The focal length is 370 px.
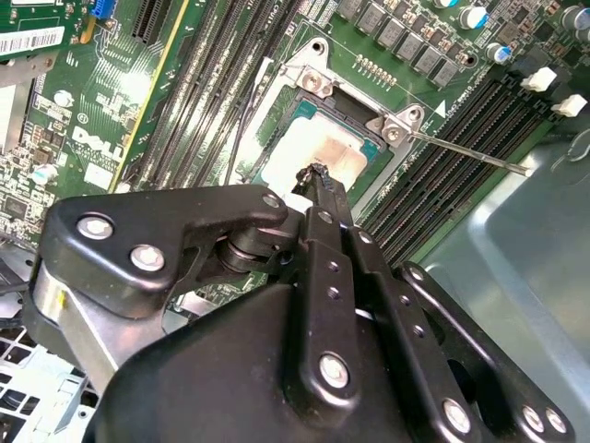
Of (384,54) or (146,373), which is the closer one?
(146,373)

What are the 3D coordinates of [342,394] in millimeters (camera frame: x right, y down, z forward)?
(8, 29, 60)

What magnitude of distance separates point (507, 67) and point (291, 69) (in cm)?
9.5

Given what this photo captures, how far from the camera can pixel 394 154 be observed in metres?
0.19

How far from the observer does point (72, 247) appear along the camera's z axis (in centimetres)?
6.6

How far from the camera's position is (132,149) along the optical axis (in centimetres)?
16.0

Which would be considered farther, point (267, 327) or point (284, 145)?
point (284, 145)

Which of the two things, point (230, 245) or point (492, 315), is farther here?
point (492, 315)

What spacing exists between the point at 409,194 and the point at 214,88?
115mm

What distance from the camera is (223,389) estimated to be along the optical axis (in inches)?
2.33

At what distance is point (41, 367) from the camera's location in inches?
9.44

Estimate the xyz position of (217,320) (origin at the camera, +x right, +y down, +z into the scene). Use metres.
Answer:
(-0.015, 0.020, 0.072)

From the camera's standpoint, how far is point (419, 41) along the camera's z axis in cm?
15.6

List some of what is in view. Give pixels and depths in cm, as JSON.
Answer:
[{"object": "cpu", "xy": [319, 148], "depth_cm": 18.0}]

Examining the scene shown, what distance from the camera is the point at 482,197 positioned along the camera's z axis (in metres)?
0.20

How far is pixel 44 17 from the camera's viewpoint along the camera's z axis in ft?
0.40

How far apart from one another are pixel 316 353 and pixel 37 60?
0.491ft

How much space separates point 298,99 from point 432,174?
0.08 metres
